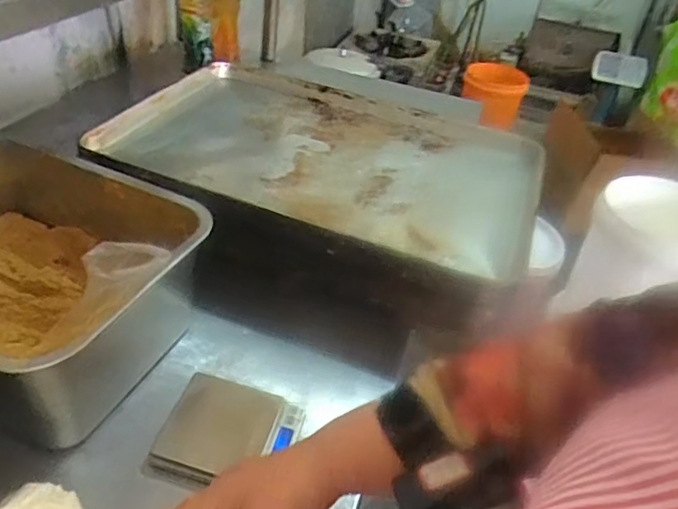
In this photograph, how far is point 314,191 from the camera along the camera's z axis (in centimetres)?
77.1

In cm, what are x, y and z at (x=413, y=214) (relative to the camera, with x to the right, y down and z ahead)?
(10.0, -5.3, 75.6)

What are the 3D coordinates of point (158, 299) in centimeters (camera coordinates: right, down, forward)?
(-19.5, 4.9, 60.1)

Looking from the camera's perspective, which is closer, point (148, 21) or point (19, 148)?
point (19, 148)

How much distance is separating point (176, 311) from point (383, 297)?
9.69 inches

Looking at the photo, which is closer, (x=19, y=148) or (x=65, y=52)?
(x=19, y=148)

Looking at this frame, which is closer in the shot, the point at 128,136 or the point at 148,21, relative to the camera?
the point at 128,136

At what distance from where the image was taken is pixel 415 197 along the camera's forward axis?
0.789 m

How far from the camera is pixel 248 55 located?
1.306 meters

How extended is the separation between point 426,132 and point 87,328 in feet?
2.246

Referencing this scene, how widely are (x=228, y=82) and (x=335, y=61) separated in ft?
3.645

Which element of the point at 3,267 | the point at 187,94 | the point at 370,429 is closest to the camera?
the point at 370,429

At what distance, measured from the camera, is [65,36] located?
3.460ft

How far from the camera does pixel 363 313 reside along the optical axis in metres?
0.707

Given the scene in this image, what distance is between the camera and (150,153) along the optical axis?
771 millimetres

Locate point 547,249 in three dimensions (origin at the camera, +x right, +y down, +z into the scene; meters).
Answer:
(0.606, -0.015, 1.661)

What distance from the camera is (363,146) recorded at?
875 mm

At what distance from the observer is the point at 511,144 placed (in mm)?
933

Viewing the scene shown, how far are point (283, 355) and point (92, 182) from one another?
29.7 centimetres

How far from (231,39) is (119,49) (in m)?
0.252

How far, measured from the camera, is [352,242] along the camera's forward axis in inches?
25.72

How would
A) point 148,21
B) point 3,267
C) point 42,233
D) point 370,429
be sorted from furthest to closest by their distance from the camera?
point 148,21, point 42,233, point 3,267, point 370,429

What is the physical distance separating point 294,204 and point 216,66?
40.3 centimetres
